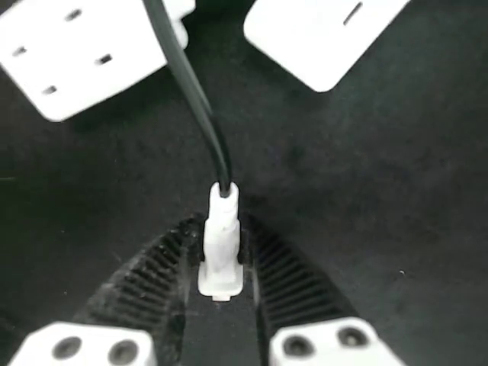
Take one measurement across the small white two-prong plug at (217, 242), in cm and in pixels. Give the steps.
Physical size ~ 1.3 cm
Edges: (203, 242), (239, 242)
Size in the image = 239 - 203 = 36 px
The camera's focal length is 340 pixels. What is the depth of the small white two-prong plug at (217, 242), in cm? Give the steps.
Depth = focal length * physical size / size in the image = 340 * 1.3 / 36 = 12.3 cm
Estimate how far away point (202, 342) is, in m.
0.195
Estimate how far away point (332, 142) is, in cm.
12.1
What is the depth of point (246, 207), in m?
0.139
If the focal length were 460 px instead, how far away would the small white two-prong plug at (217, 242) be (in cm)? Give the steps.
Depth = focal length * physical size / size in the image = 460 * 1.3 / 36 = 16.6 cm
